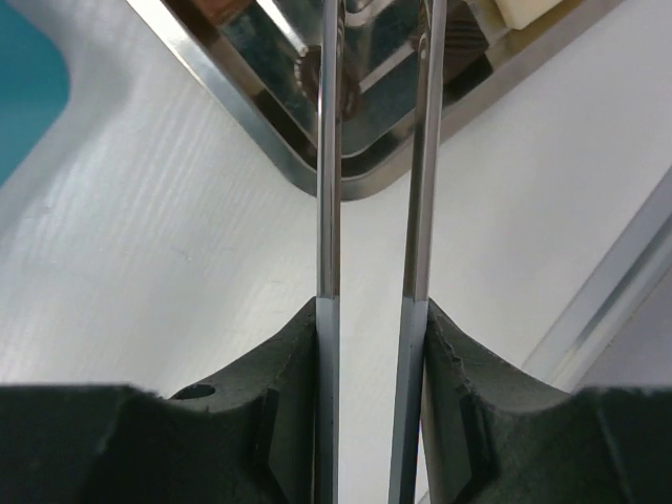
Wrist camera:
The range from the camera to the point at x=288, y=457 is 0.078m.
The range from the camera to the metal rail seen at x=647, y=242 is 0.268m.
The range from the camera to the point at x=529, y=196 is 0.237m.
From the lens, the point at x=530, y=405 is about 0.062m away.
